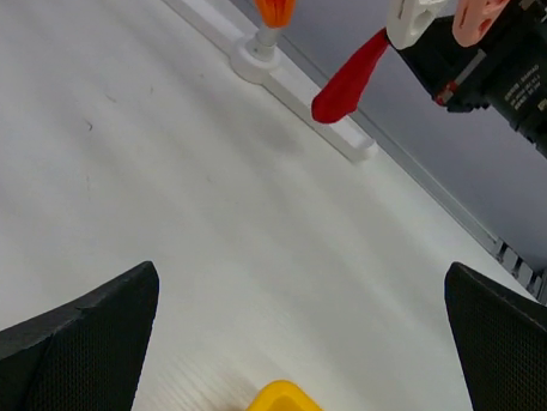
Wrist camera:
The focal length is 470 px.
- lens-to-spot at pixel (488,50) distance (cm): 31.7
- the spot at pixel (298,18) ↔ the spot at pixel (67,213) distance (cm): 47.9
- range to the spot at pixel (442,68) (cm): 35.9
